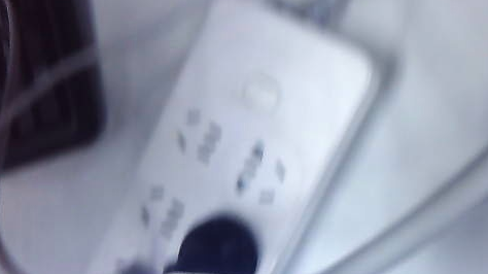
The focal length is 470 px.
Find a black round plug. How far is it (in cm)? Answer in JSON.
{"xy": [220, 246], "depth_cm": 21.6}
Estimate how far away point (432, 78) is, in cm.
22.9
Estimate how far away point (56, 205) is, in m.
0.304
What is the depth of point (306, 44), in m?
0.226
